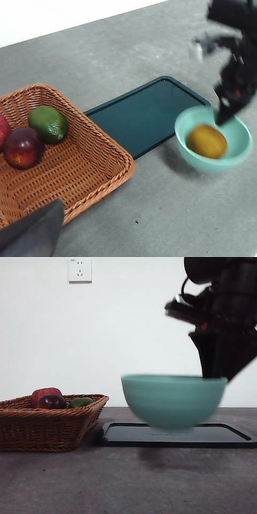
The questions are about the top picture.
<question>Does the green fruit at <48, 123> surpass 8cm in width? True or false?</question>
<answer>False</answer>
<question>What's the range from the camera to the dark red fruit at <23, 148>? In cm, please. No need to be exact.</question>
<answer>Approximately 44cm</answer>
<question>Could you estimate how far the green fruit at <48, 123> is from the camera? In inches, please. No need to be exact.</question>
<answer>Approximately 19in</answer>
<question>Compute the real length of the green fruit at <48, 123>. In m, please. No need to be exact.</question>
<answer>Approximately 0.08m</answer>
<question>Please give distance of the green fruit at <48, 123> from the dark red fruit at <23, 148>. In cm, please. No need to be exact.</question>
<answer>Approximately 6cm</answer>
